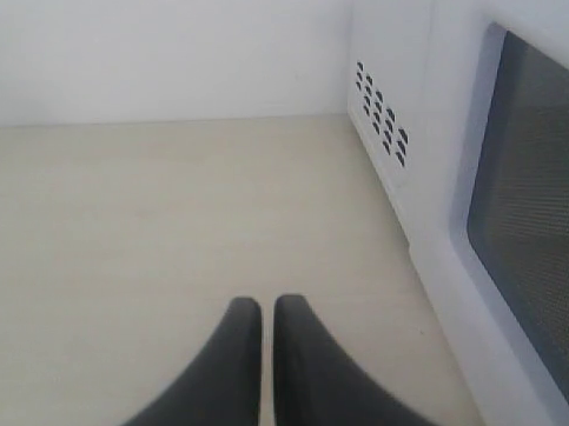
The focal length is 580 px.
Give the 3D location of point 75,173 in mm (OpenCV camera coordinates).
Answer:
(-201, -38, 556)

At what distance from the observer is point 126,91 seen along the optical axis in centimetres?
62.5

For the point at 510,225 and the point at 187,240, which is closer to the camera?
the point at 510,225

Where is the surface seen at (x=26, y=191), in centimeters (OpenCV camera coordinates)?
(-23.5, -2.0, 52.5)

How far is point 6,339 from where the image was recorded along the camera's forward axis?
1.214 ft

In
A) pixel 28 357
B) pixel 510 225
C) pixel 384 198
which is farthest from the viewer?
pixel 384 198

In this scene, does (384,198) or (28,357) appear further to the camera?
(384,198)

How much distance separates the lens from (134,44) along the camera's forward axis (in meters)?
0.596

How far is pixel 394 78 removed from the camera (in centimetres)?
45.0

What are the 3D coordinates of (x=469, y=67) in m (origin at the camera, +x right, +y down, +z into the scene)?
(0.101, -0.080, 0.322)

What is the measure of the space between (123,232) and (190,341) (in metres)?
0.142

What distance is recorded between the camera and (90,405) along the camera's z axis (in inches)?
12.95

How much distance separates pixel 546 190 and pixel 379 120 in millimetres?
233

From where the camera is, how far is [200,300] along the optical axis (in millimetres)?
405

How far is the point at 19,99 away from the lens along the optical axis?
62.0cm

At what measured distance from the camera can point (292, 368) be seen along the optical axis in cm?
8.8

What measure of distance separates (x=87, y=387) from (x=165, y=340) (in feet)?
0.179

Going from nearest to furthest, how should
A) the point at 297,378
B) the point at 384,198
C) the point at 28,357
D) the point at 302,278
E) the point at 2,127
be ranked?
the point at 297,378 < the point at 28,357 < the point at 302,278 < the point at 384,198 < the point at 2,127

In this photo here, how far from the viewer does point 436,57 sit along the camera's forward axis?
1.191 ft

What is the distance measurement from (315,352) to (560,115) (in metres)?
0.204

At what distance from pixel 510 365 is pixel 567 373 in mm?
36

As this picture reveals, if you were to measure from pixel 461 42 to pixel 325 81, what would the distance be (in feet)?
1.043

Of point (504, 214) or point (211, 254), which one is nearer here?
point (504, 214)
